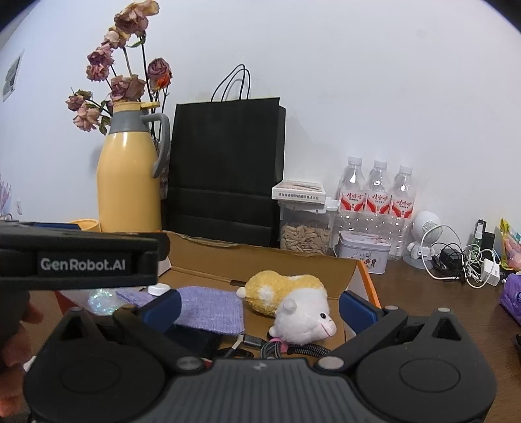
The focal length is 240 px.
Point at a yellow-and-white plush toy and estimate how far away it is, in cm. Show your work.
Location: (266, 288)
Edges: (246, 302), (313, 276)
Span in the image = sqrt((313 - 246)^2 + (302 - 276)^2) = 72 px
True span: about 9.0 cm
Depth = focal length * true span / span in the image = 240 * 9.0 / 72 = 30.0 cm
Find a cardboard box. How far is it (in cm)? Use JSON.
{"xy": [199, 262], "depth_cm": 39.6}
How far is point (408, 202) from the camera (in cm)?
47.5
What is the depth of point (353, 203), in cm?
50.6
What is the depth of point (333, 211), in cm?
44.2
